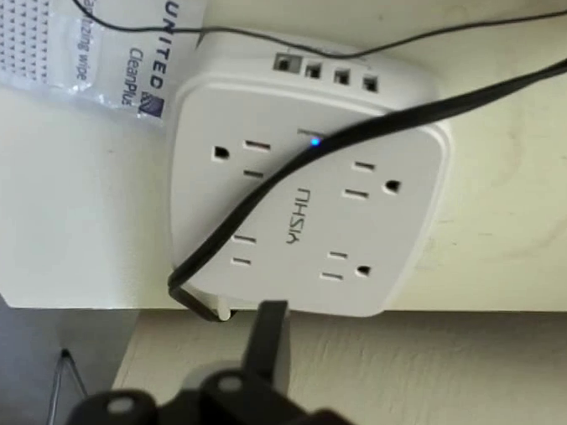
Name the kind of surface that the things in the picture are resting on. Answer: A pale, cream-coloured flat surface
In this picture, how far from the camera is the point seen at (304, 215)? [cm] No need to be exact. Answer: 29 cm
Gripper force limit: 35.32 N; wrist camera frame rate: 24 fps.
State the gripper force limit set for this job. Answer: 35.32 N
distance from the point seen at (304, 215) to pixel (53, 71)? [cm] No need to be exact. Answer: 12 cm
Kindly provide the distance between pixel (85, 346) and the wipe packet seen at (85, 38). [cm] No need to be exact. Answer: 136 cm
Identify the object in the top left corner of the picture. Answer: It is a United CleanPlus sanitizing wipe packet.
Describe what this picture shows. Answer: A white multi-outlet adapter with a lit blue light sits on a pale surface with black cables across it, next to a wipe packet, with a dark gripper at the bottom edge.
